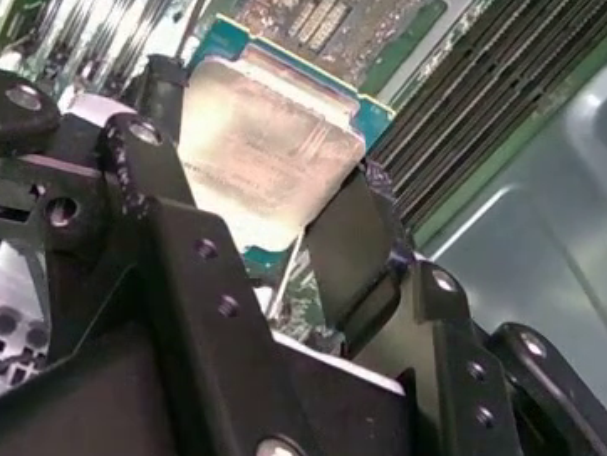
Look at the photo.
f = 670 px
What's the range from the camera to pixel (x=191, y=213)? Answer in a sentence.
The estimated depth of pixel (x=191, y=213) from the camera is 0.091 m.
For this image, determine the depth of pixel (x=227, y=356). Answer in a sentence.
The distance from the camera to pixel (x=227, y=356) is 0.071 m.
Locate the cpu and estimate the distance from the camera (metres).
(x=269, y=124), 0.141 m
